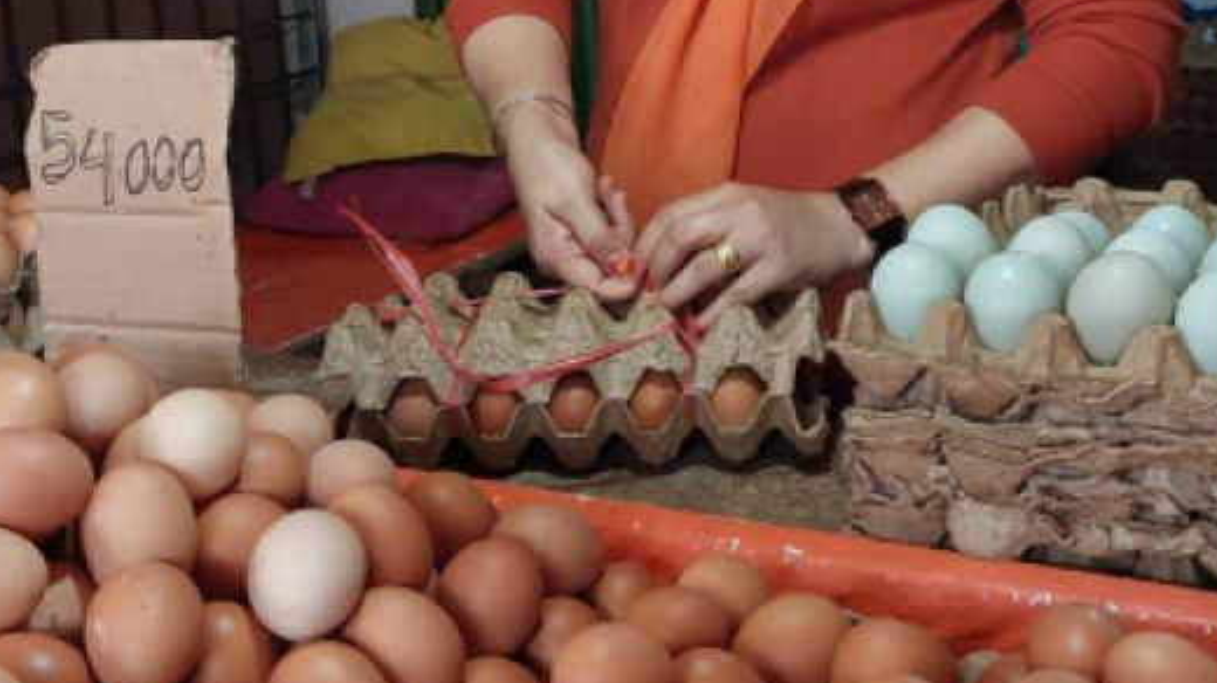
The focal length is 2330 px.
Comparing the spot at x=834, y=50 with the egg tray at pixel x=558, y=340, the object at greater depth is the spot at x=834, y=50.
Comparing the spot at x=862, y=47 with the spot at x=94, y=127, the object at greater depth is the spot at x=862, y=47.
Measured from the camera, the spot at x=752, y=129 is 5.5 ft away.
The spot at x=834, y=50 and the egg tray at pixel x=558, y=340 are 1.3 ft apart.
